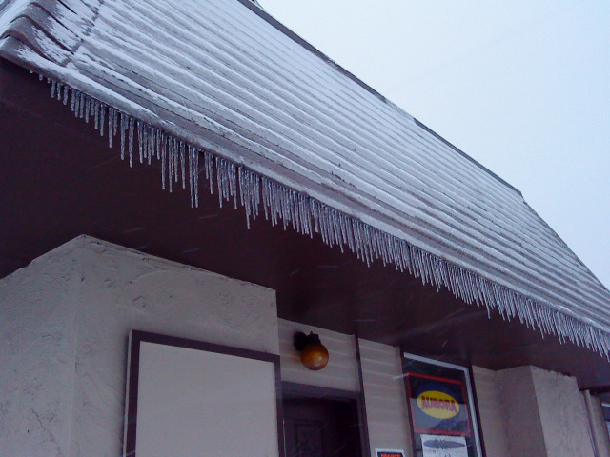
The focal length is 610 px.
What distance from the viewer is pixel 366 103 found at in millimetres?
6164

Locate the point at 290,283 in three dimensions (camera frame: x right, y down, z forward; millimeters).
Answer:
(-92, 341, 3783)

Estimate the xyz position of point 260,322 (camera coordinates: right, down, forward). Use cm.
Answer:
(-27, 57, 370)

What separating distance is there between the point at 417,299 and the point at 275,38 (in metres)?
2.74

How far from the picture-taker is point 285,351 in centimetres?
438

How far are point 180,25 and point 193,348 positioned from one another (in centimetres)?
188

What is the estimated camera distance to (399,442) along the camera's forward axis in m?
5.00

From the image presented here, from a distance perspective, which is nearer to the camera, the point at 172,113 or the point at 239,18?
the point at 172,113

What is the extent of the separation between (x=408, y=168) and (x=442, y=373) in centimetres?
213

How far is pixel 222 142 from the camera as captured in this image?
2.42 metres

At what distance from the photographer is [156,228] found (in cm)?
292

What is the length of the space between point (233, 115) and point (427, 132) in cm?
498

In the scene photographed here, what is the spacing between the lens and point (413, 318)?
15.1 feet

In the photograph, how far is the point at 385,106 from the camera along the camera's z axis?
6.84 meters

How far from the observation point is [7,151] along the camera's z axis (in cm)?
211

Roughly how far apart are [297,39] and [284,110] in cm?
262

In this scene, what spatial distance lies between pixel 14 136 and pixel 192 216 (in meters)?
0.91

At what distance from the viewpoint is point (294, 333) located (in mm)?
4520

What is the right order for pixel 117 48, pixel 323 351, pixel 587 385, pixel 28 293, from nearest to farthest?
pixel 117 48
pixel 28 293
pixel 323 351
pixel 587 385

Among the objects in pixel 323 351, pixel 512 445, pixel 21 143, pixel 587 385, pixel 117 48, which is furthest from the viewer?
pixel 587 385

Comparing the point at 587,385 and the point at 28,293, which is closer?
the point at 28,293

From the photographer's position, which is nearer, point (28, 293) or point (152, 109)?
point (152, 109)

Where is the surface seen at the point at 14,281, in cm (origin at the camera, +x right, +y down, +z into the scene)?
(-159, 29, 334)
